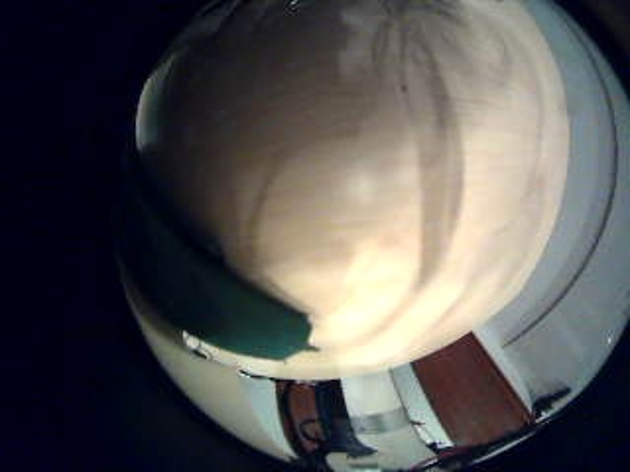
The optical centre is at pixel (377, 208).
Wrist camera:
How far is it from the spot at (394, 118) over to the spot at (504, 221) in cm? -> 7.4
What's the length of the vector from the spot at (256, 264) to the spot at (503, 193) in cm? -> 9.6
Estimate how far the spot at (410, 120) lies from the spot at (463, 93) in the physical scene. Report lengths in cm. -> 2.0
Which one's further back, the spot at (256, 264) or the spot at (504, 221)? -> spot at (504, 221)
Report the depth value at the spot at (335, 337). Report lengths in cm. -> 6.6
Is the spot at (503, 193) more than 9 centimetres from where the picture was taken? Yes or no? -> No
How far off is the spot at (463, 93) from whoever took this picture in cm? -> 3.1
